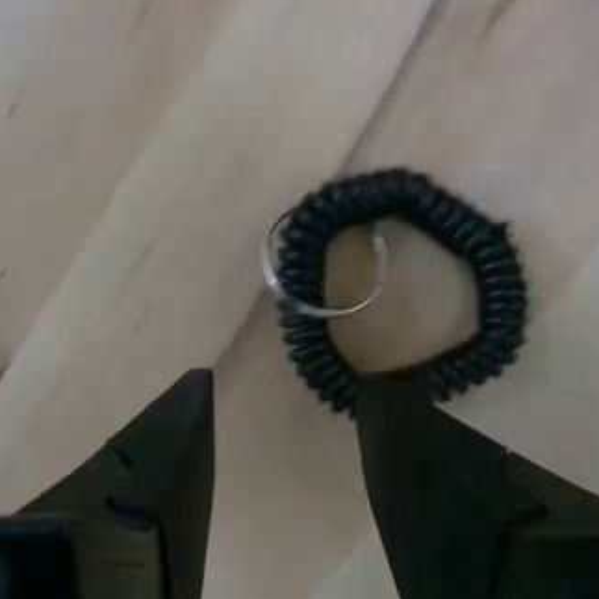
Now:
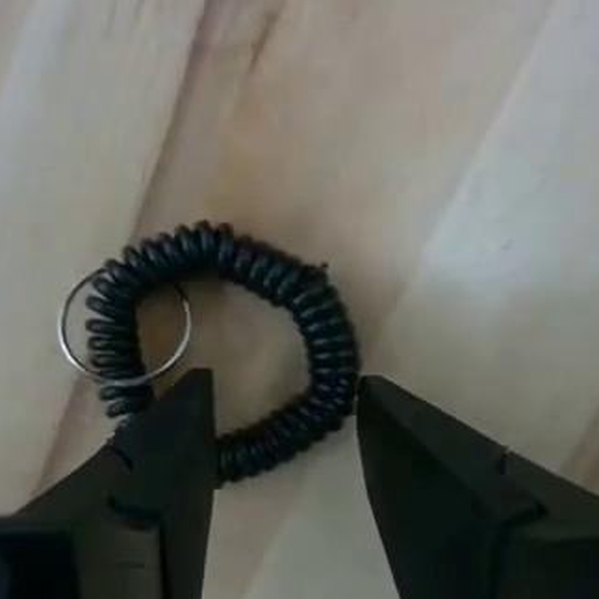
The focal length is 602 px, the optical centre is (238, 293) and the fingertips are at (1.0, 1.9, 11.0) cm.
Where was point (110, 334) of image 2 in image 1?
[300, 266]
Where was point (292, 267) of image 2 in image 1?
[482, 222]
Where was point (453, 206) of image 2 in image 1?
out of view
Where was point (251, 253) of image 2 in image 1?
[448, 204]
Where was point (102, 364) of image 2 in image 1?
[292, 291]
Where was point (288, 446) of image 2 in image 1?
[448, 386]
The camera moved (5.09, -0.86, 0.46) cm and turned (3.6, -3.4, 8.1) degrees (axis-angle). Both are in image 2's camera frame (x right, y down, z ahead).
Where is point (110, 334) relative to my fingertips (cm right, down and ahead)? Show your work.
In image 1: (300, 266)
Lens distortion: small
Corrected for the turn = (300, 266) rotated by (-3.6, 3.4, -8.1) degrees = (334, 293)
Disparity in x = 334 - 110 = 224 px
Pixels from centre = 334 - 238 = 96 px
Depth = (focal length · move right - pixels from centre · move ahead) / disparity = (602 · 5.09 - 96 · 0.46) / 224 = (3064.18 - 44.16) / 224 = 3020.02 / 224 = 13.5 cm
Right of the camera = (x - centre x) · depth / focal length = (110 - 238) · 13.5 / 602 = -2.9 cm
Down from the camera = (y - centre y) · depth / focal length = (334 - 293) · 13.5 / 602 = 0.9 cm
From the fingertips = (right, down, depth) - fingertips = (-2.9, 0.9, 13.5) - (1.0, 1.9, 11.0) = (-3.9, -1.0, 2.5) cm
Between the fingers? no
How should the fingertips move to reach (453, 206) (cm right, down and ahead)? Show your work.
In image 1: out of view, so can't triangulate
Depth by eye ≈ 12.6 cm
Right of the camera = (x - centre x) · depth / focal length = (453 - 238) · 12.6 / 602 = 4.5 cm
Down from the camera = (y - centre y) · depth / focal length = (206 - 293) · 12.6 / 602 = -1.8 cm
From the fingertips = (right, down, depth) - fingertips = (4.5, -1.8, 12.6) - (1.0, 1.9, 11.0) = (3.5, -3.7, 1.6) cm
Between the fingers? no
